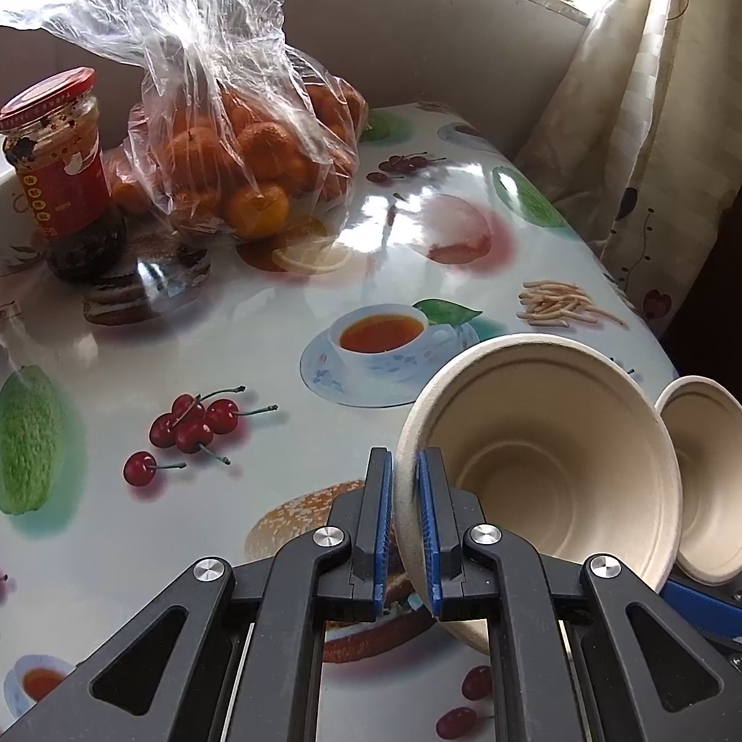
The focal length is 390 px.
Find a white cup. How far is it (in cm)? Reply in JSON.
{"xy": [405, 360], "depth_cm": 22.3}
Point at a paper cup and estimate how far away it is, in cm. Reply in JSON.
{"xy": [720, 457], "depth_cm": 20.4}
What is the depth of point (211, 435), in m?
0.174
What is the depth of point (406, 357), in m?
0.224
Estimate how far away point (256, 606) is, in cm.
6.5
